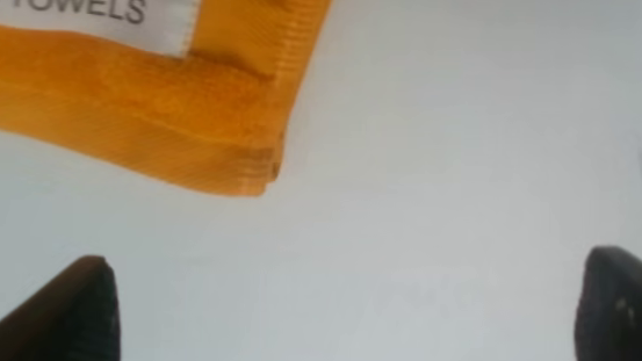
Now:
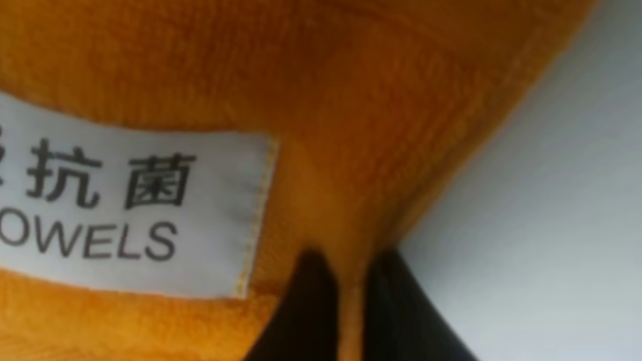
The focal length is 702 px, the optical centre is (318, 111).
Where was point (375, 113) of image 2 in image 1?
out of view
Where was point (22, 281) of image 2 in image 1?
[43, 35]
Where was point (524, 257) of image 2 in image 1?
[373, 15]
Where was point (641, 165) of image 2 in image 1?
out of view
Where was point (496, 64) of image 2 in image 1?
out of view
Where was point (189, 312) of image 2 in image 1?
[155, 54]
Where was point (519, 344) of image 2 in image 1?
[374, 77]
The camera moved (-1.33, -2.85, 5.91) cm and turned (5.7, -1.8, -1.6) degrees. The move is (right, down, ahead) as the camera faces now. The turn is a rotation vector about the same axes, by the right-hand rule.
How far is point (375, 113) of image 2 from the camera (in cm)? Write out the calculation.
Match in image 1: out of view, so can't triangulate
Depth by eye: about 9.3 cm
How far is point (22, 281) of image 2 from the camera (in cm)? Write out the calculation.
Match in image 1: (43, 35)
Lens distortion: small
Without the rotation = (43, 35) rotated by (-5.7, 1.8, 1.6) degrees = (71, 98)
Disparity in y = 98 - 281 = -183 px
Pixels from centre = 98 - 111 = -13 px
Depth = (focal length * move down - pixels from centre * move ahead) / disparity = (702 * (-2.85) - (-13) * 5.91) / (-183) = (-2000.7 - (-76.83)) / (-183) = -1923.87 / (-183) = 10.5 cm
